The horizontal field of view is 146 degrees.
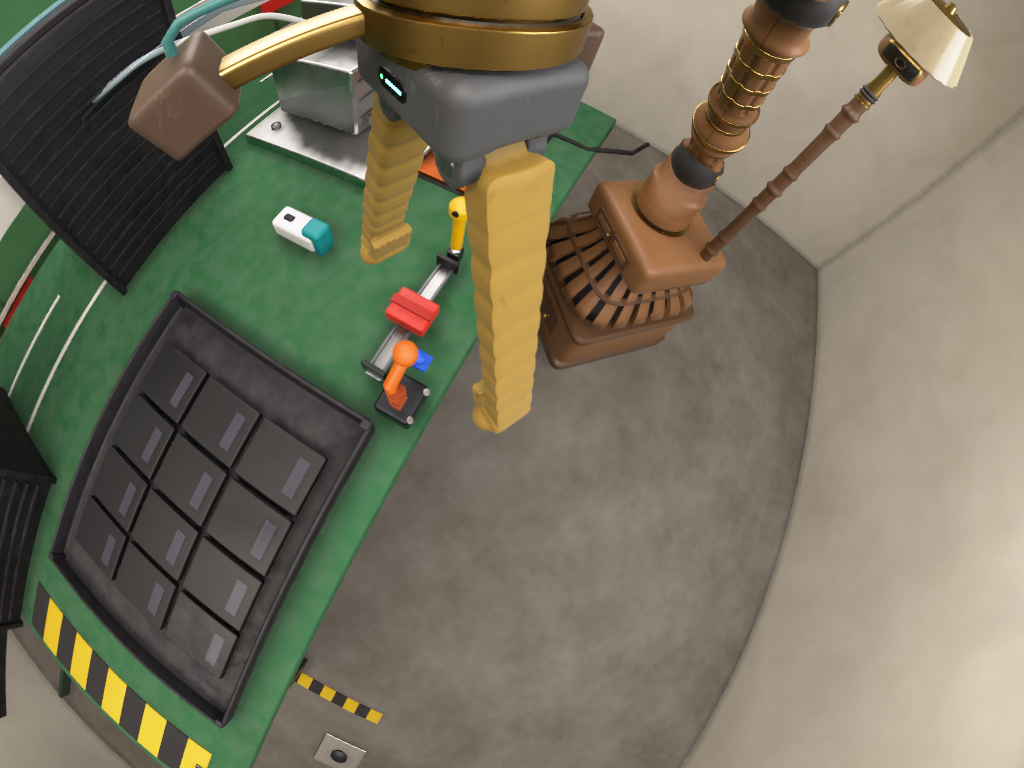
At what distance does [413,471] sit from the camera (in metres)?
1.436

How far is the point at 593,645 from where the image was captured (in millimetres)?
1362

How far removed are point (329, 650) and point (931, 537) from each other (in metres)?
2.336

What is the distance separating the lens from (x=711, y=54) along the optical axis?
1.514 meters

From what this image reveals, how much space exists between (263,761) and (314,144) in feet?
7.464

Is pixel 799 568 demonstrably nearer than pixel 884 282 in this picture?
Yes

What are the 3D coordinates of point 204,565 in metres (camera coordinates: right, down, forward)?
(-0.553, 0.326, 0.521)

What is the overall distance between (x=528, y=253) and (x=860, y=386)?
2.349 m

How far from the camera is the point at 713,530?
5.249ft

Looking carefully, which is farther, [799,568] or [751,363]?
[751,363]

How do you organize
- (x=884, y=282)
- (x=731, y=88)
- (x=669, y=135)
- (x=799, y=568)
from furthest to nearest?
1. (x=669, y=135)
2. (x=884, y=282)
3. (x=799, y=568)
4. (x=731, y=88)

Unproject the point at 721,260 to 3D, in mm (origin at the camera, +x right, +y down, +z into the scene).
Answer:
(663, -391, 1111)

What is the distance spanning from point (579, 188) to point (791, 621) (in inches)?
96.57

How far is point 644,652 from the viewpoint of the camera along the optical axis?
4.543 feet

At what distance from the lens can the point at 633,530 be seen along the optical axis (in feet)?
5.028

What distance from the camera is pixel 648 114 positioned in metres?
2.085

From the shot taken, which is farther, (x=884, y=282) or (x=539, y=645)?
(x=884, y=282)

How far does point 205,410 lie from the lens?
0.598 metres

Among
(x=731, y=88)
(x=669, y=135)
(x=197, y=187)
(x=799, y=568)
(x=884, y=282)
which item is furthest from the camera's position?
(x=669, y=135)

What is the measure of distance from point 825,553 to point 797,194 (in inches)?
85.67

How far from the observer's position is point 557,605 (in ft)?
4.559

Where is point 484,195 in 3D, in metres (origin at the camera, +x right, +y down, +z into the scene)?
(-0.009, -0.059, 0.116)

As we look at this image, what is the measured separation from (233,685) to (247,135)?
1.295 m
